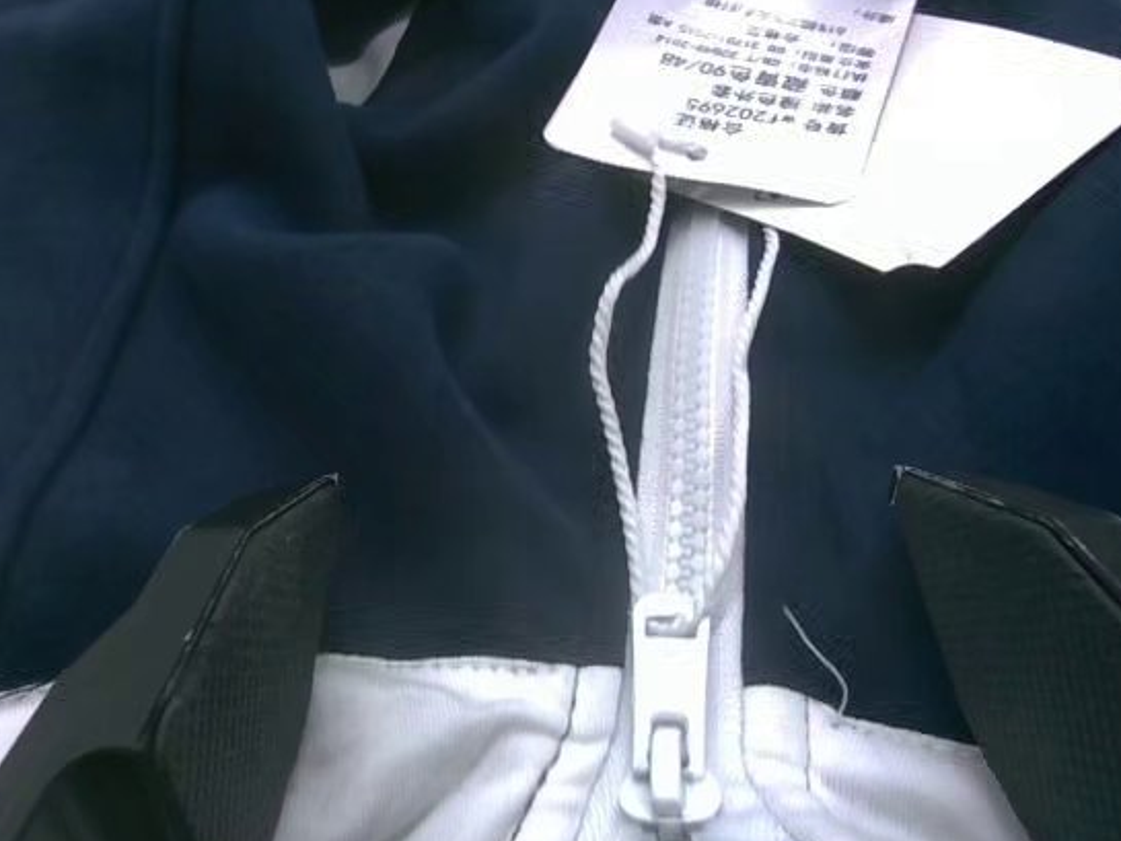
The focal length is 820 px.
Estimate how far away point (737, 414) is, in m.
0.11
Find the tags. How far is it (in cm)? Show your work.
Position in the image: (774, 68)
Edge pixels: (606, 18), (892, 81)
Size in the image = √((892 - 606)² + (81 - 18)²) = 293 px
Physical size ≈ 4.7 cm
Distance from the camera = focal length · physical size / size in the image = 820 · 4.7 / 293 = 13.2 cm
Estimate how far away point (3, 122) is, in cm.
11.4
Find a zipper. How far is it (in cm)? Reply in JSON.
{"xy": [692, 459], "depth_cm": 10.6}
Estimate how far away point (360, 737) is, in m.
0.09
